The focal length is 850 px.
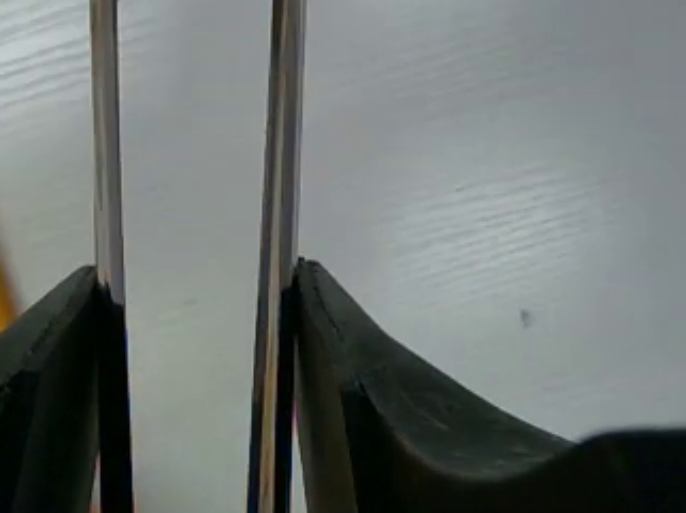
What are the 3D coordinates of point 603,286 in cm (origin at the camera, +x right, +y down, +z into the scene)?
(8.6, 0.9, 29.8)

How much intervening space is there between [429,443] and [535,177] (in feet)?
0.725

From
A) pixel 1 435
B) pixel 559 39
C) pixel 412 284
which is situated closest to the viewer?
pixel 1 435

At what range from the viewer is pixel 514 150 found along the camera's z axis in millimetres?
282

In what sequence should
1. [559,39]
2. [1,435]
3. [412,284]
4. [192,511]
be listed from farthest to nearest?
[192,511] → [412,284] → [559,39] → [1,435]

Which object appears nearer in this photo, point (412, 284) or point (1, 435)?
point (1, 435)

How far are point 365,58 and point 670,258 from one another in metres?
0.122

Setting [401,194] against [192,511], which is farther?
[192,511]

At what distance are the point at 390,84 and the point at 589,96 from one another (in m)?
0.063

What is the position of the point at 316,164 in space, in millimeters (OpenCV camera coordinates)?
(-9, -30, 279)

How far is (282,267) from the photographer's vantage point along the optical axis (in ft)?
0.932

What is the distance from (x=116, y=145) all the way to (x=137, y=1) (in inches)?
1.90

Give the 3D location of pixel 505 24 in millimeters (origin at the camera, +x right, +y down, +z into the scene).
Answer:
(51, -74, 269)

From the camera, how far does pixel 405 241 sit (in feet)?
0.949

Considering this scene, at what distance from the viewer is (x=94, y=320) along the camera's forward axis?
0.124 m

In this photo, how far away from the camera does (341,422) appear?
0.085 m

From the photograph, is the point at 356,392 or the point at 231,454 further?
the point at 231,454

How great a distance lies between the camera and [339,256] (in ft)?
0.950

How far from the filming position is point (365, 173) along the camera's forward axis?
281 mm

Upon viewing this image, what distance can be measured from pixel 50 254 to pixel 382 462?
23.8cm

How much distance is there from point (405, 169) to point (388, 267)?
3.4cm

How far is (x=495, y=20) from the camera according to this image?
10.56 inches

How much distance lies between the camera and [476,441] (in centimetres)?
7.7
